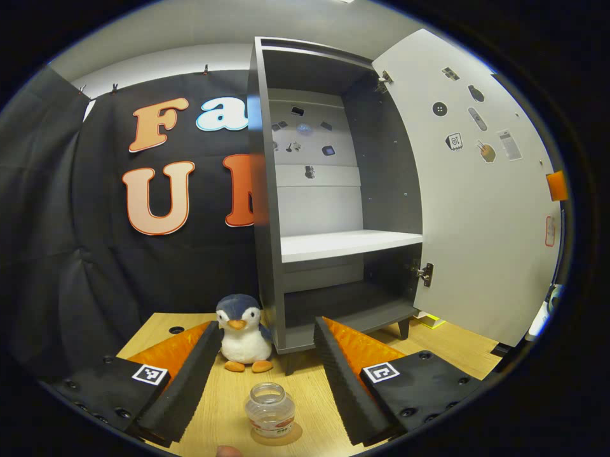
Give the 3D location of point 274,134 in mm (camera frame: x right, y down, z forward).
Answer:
(-91, -366, 612)

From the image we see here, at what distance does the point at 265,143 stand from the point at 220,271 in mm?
598

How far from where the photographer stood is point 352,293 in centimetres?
58.8

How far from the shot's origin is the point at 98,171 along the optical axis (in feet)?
1.59

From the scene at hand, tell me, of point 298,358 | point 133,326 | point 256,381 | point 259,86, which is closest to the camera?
point 259,86

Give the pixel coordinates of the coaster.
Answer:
[276, 437]

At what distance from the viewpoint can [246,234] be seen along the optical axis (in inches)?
28.38

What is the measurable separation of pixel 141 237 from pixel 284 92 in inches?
34.55

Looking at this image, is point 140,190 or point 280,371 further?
point 140,190

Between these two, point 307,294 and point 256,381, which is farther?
point 307,294

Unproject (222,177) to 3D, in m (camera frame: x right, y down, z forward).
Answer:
(-0.304, -0.221, 0.685)

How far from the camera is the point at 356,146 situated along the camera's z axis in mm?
670

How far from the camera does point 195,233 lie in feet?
2.20

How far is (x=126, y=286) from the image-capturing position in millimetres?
596

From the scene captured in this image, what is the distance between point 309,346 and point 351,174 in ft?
1.97

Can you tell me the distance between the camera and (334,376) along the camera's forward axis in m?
0.08

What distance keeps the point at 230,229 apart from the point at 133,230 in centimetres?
42.9

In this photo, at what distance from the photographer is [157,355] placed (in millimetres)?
70
